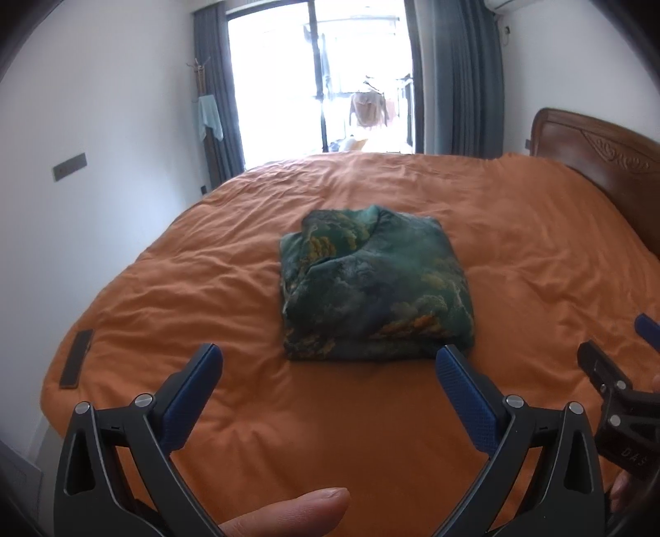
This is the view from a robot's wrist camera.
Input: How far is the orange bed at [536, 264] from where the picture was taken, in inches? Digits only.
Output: 17.9
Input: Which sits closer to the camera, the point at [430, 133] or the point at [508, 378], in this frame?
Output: point at [508, 378]
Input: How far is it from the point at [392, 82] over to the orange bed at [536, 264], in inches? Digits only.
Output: 104.1
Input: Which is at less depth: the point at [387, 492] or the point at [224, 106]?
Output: point at [387, 492]
